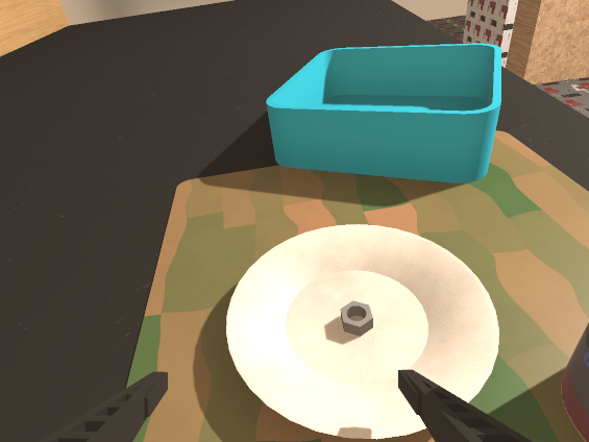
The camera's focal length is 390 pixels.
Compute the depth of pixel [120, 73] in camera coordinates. 77.8 cm.
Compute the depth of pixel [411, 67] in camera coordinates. 46.5 cm.
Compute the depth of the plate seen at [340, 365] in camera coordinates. 20.2 cm.
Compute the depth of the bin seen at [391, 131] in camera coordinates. 32.2 cm.
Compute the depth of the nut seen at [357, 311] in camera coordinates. 22.3 cm.
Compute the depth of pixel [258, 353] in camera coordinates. 20.2 cm.
